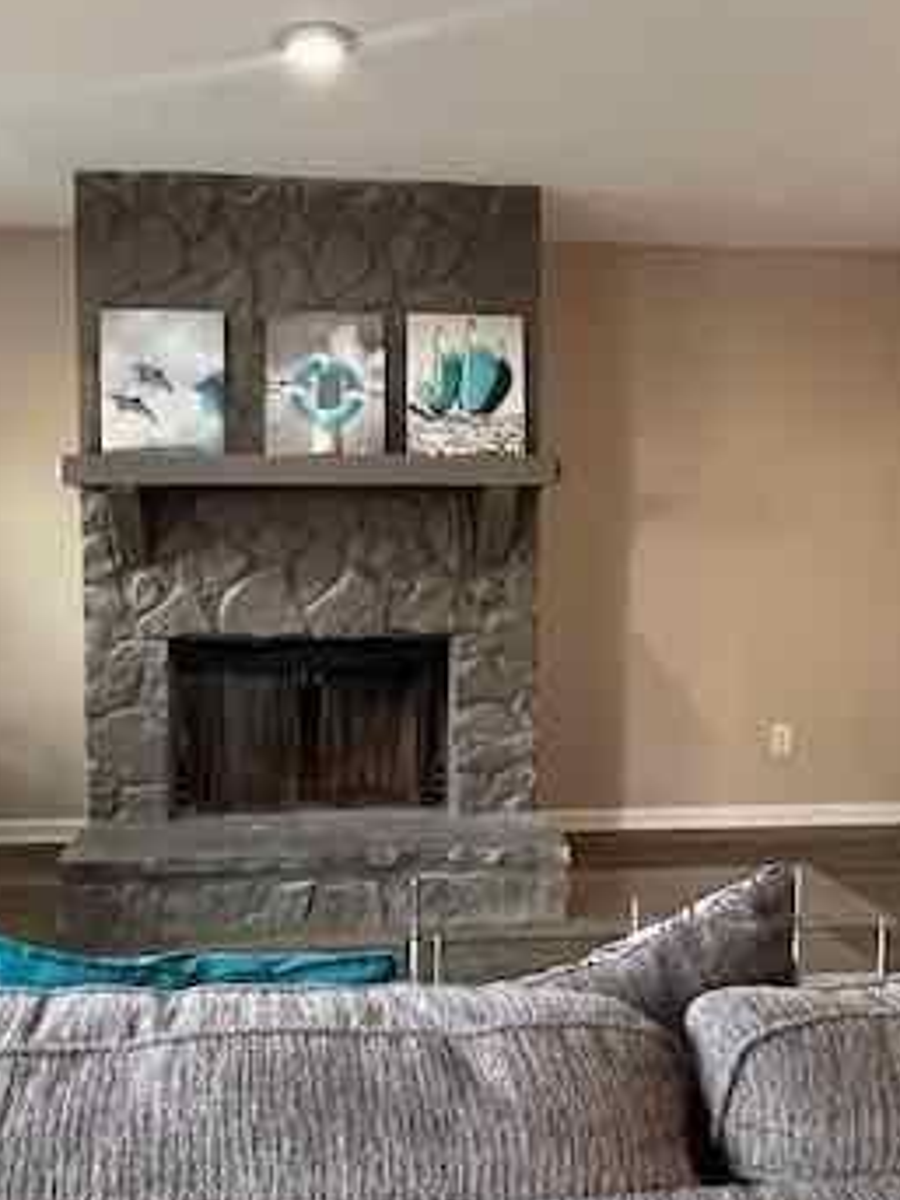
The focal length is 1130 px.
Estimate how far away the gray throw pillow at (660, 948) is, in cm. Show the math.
Endpoints: (534, 986), (794, 866)
True size: about 29.4 cm
Size in the image = sqrt((794 - 534)^2 + (986 - 866)^2) = 286 px
Distance from the camera = focal length * true size / size in the image = 1130 * 29.4 / 286 = 116.2 cm
